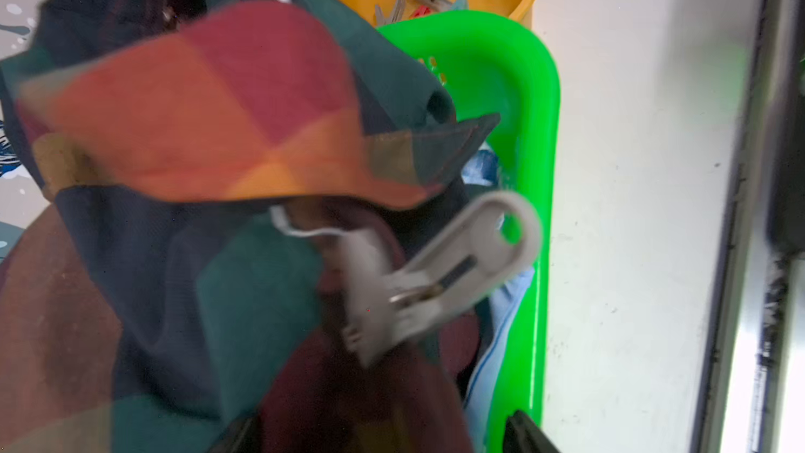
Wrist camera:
Robot self-check: advance 12 inches in gripper direction; still short of the green basket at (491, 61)? Answer yes or no.
no
sideways offset the green basket vs gripper
(Unit: inches)
right 2.6 inches
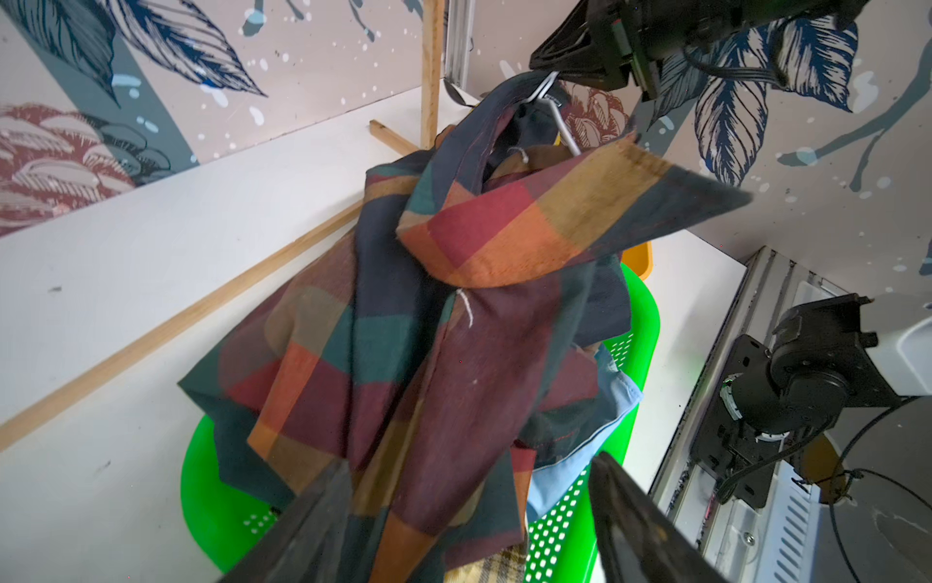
Robot self-check: advance 4 inches in gripper direction; still short of the green basket at (228, 519)? Answer yes or no.
no
sideways offset the green basket at (228, 519) vs gripper
(Unit: inches)
left 5.8 inches
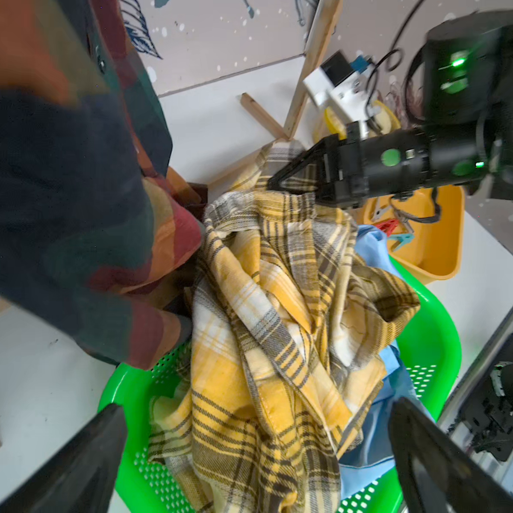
Robot self-check: advance 8 inches in gripper direction; still short of the yellow plaid shirt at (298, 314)? Answer yes or no.
no
sideways offset the yellow plaid shirt vs gripper
(Unit: inches)
right 1.7 inches
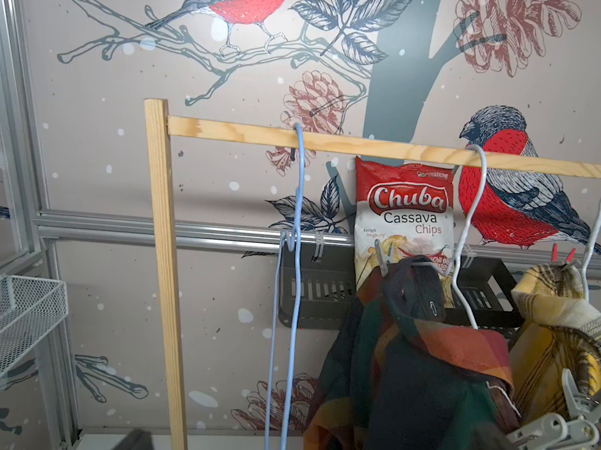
Robot self-check: advance 6 inches in gripper direction; still short of the greyish clothespin at (549, 437)? Answer yes or no.
no
sideways offset the greyish clothespin at (549, 437) vs gripper
(Unit: inches)
right 5.4 inches
